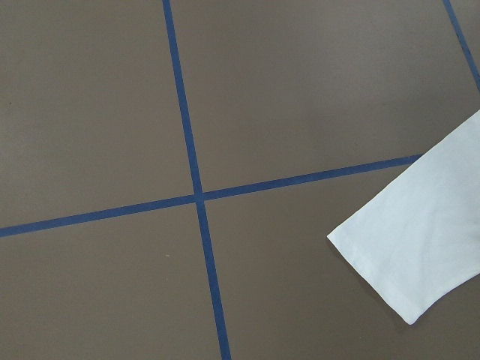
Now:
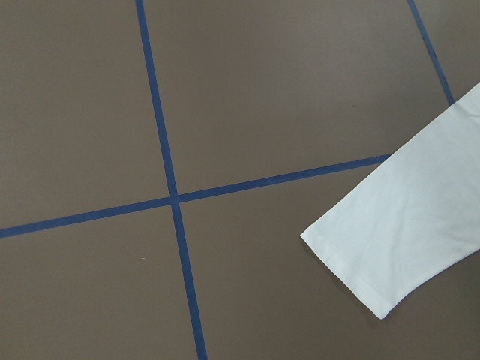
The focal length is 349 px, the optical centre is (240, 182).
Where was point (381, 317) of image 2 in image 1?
[410, 323]
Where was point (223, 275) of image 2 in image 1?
[248, 275]
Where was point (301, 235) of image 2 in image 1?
[328, 236]
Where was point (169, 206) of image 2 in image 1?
[194, 204]
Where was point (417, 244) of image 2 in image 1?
[448, 248]
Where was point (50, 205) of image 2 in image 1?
[76, 201]
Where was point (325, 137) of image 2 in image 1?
[354, 136]
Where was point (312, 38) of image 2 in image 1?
[341, 33]
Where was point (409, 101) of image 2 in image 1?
[442, 99]
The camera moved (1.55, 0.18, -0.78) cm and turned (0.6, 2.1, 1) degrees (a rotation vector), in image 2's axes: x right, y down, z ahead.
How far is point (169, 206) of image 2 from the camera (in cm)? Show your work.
In image 1: (194, 204)
Lens distortion: small
With the camera's turn undone = (194, 204) rotated by (-0.6, -2.1, -1) degrees = (181, 209)
Parallax in x = 181 - 169 = 12 px
Pixels from centre = 181 - 240 = -59 px
Depth = (focal length * move right - pixels from centre * move ahead) / parallax = (349 * 1.55 - (-59) * (-0.78)) / 12 = (540.95 - 46.02) / 12 = 494.93 / 12 = 41.2 cm
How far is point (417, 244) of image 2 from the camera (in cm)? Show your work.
In image 1: (448, 248)
Lens distortion: small
With the camera's turn undone = (448, 248) rotated by (-0.6, -2.1, -1) degrees = (433, 247)
Parallax in x = 433 - 417 = 16 px
Pixels from centre = 433 - 240 = 193 px
Depth = (focal length * move right - pixels from centre * move ahead) / parallax = (349 * 1.55 - 193 * (-0.78)) / 16 = (540.95 - (-150.54)) / 16 = 691.49 / 16 = 43.2 cm
